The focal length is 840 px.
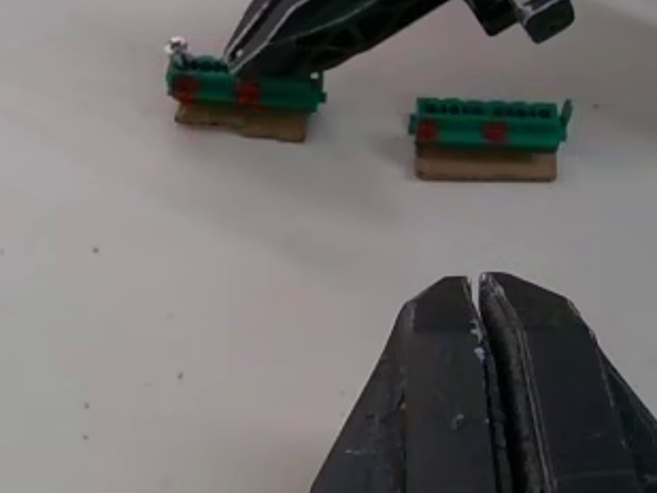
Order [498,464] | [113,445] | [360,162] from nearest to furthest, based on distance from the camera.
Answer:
1. [498,464]
2. [113,445]
3. [360,162]

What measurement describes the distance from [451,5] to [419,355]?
25.8 centimetres

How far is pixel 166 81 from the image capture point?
261mm

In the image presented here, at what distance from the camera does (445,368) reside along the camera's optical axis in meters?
0.07

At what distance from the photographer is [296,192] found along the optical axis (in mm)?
257

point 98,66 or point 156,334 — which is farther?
point 98,66

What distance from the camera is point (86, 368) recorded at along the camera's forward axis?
222 mm

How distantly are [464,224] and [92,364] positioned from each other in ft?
0.37

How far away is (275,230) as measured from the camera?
0.25 metres

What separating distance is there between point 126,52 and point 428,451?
10.04 inches

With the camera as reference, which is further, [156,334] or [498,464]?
[156,334]

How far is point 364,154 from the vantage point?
0.874ft

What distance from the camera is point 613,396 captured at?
7.0 centimetres

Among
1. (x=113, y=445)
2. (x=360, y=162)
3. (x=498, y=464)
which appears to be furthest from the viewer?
(x=360, y=162)

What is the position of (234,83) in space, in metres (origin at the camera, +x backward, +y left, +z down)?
(-0.258, 0.028, -0.050)

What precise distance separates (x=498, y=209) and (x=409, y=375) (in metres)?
0.19

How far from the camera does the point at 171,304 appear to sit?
0.23 m

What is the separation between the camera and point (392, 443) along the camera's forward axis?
0.07 meters

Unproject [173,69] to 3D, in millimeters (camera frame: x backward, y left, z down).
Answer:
(-260, 47, -54)

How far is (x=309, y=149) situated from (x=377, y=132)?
0.02 metres

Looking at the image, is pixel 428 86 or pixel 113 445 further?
pixel 428 86

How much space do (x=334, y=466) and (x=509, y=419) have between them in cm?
1.5

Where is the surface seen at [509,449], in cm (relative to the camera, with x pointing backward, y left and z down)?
(-6.9, -1.5, 1.7)
